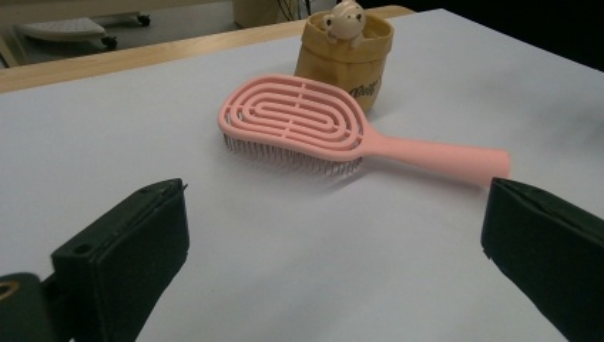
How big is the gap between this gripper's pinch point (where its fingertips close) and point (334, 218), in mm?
100

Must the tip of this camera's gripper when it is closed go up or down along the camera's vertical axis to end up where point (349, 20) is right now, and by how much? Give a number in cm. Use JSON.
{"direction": "up", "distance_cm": 11.4}

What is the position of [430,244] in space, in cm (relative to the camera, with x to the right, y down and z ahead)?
(8.4, 4.8, 20.3)

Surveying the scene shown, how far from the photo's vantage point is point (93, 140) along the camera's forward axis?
241 mm

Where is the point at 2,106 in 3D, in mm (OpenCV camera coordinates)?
(-253, -55, 259)

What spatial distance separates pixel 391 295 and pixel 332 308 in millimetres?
35

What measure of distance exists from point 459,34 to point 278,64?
1.073ft

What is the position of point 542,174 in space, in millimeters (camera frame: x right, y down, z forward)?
(208, 3, 266)

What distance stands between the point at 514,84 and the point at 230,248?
40.3 cm

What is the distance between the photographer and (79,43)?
160.5cm

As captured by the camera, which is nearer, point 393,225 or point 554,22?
point 393,225

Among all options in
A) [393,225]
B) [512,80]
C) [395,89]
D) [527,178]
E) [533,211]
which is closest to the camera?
[533,211]

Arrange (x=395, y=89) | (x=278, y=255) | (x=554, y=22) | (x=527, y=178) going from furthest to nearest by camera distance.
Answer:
(x=554, y=22), (x=395, y=89), (x=527, y=178), (x=278, y=255)

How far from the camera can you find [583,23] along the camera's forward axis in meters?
0.893

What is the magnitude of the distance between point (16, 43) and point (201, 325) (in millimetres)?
1764

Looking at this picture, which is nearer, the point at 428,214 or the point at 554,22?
the point at 428,214

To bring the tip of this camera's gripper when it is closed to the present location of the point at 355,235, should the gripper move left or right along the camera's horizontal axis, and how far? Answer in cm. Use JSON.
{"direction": "right", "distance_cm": 2.5}

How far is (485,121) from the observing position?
0.318 m

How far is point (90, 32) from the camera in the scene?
1497mm

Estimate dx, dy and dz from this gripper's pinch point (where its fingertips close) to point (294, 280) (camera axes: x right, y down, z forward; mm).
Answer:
(-14, 55, 62)

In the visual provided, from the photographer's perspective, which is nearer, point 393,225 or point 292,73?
point 393,225

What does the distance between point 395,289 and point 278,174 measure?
113 mm

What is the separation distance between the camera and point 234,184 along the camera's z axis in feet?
0.731

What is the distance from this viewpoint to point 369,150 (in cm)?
22.9

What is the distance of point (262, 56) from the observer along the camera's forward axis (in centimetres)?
37.3

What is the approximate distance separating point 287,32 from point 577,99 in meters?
0.398

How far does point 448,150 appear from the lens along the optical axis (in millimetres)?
228
